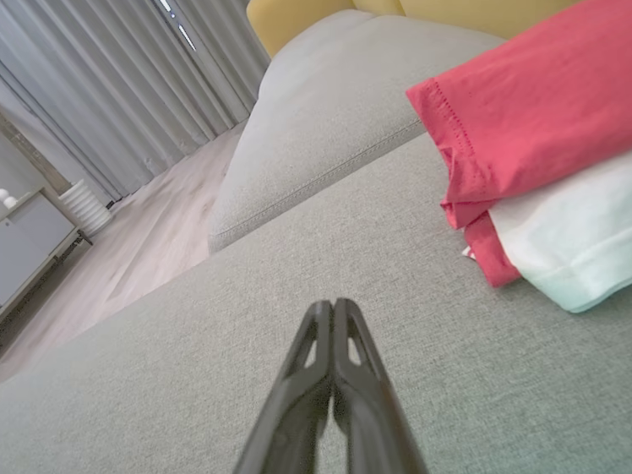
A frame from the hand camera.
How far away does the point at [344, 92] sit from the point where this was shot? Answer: 709 mm
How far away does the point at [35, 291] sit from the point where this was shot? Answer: 2803 mm
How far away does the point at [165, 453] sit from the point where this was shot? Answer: 216 mm
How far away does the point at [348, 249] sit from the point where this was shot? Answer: 279 mm
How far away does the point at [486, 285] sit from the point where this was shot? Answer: 192 mm
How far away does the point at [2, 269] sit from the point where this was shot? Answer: 2241 mm
